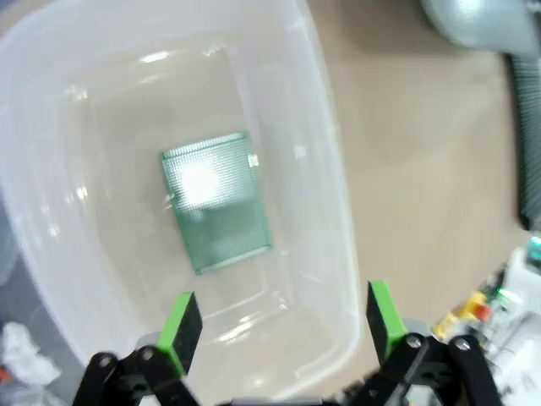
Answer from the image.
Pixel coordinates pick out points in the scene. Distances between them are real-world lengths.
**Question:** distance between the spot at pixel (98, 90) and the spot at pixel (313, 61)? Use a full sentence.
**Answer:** In the real scene, the spot at pixel (98, 90) and the spot at pixel (313, 61) are separated by 7.2 inches, point to point.

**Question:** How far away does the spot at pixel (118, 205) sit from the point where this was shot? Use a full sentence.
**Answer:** The spot at pixel (118, 205) has a depth from the camera of 9.9 inches.

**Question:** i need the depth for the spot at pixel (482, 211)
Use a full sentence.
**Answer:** From the lens, the spot at pixel (482, 211) is about 17.4 inches away.

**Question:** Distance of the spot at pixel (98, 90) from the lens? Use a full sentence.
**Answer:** The spot at pixel (98, 90) has a depth from the camera of 8.9 inches.

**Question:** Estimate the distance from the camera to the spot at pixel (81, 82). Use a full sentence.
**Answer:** The camera is separated from the spot at pixel (81, 82) by 8.6 inches.

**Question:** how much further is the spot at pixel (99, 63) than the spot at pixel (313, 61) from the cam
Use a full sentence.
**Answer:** The extra depth of the spot at pixel (99, 63) over the spot at pixel (313, 61) is 1.5 inches.

